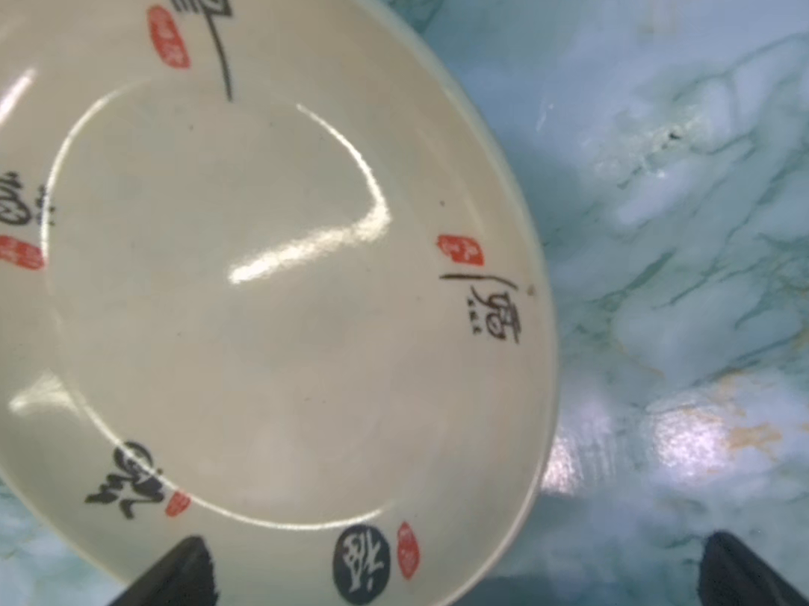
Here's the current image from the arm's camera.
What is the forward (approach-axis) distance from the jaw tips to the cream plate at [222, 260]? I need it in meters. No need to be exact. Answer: 0.05
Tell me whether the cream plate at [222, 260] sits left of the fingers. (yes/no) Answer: Yes
